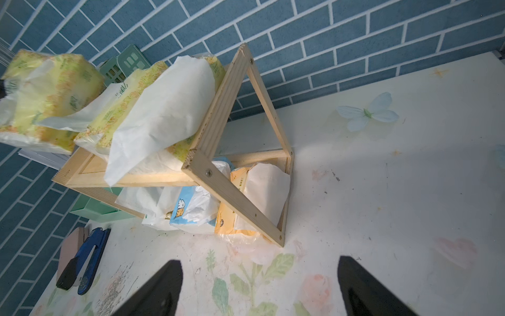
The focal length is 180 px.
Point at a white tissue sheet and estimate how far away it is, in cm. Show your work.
Pixel: (163, 119)
Edges: (105, 174), (211, 70)
Size in pixels = √((211 - 105)² + (174 - 70)²) = 148 px
Actual size ≈ 12.2 cm
Depth = focal length × actual size / size in pixels = 180 × 12.2 / 148 = 14.8 cm
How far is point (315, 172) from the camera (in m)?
0.355
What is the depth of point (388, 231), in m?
0.256
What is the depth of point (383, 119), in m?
0.354
